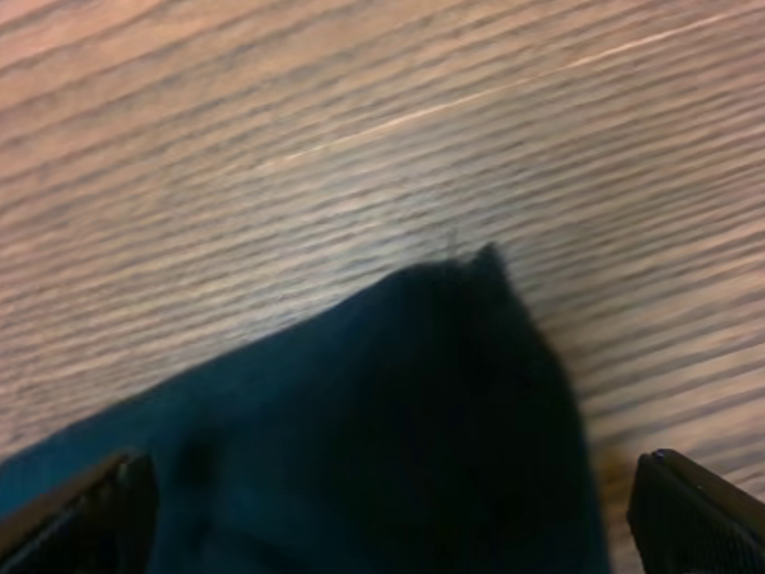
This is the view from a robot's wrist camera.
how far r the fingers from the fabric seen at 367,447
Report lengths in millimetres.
I'd put it at 29 mm.
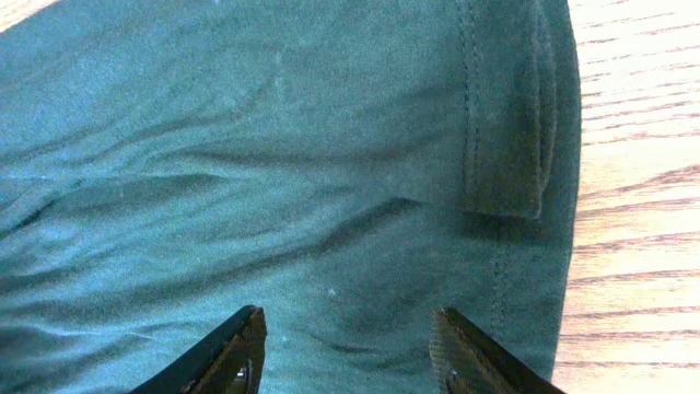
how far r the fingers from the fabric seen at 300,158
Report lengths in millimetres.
I'd put it at 63 mm.
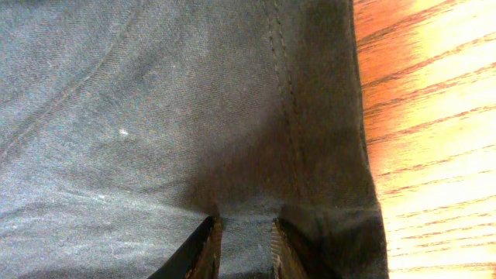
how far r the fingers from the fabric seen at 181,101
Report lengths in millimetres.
I'd put it at 53 mm.
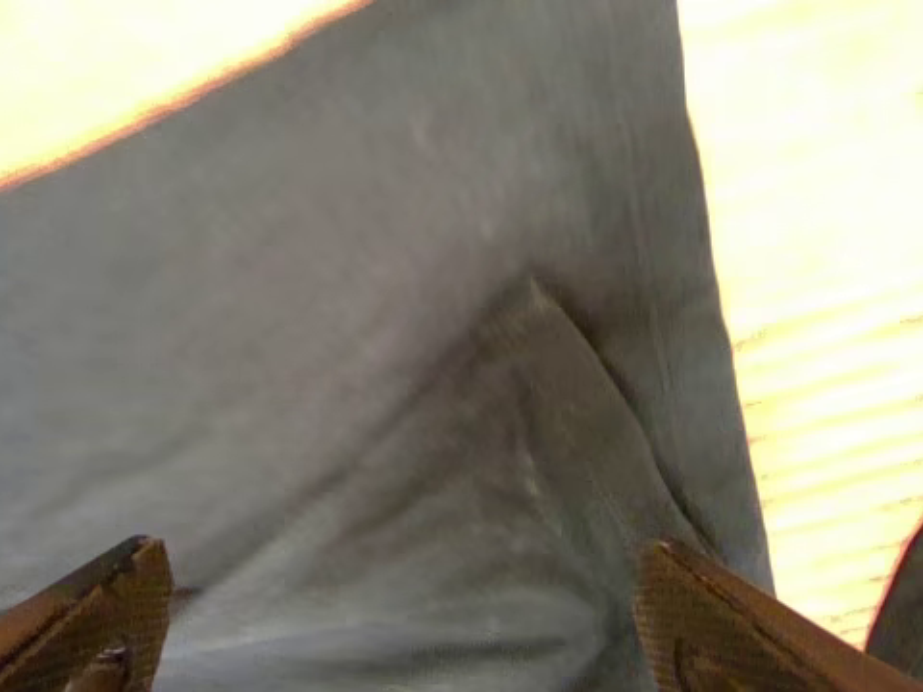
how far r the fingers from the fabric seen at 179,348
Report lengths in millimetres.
I'd put it at 159 mm.
